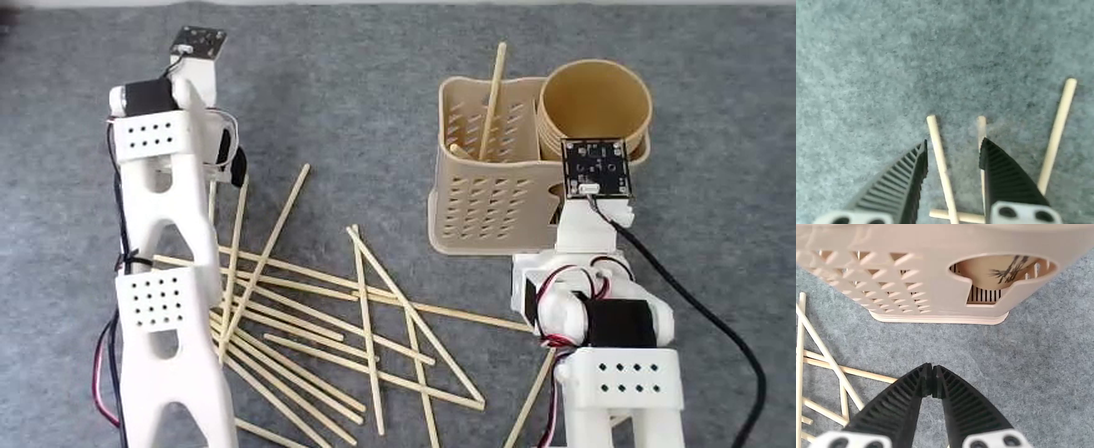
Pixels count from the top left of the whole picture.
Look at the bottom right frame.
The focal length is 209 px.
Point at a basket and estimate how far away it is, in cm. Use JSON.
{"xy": [913, 252], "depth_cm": 8.5}
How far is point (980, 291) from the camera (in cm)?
15.3
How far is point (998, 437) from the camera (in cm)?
7.3
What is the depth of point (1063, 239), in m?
0.072
